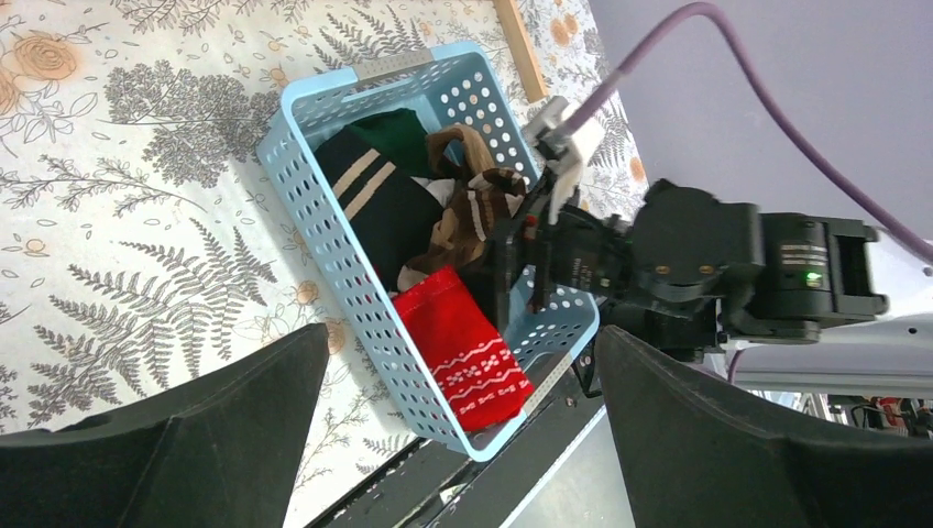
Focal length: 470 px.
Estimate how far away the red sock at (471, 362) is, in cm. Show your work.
Actual size ≈ 12.5 cm
Opposite edges: (425, 279), (504, 420)
Apparent size = sqrt((504 - 425)^2 + (420 - 279)^2) = 162 px
Depth = focal length * actual size / apparent size = 470 * 12.5 / 162 = 36.3 cm
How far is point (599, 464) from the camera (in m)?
0.572
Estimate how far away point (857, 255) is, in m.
0.297
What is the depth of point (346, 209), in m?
0.345
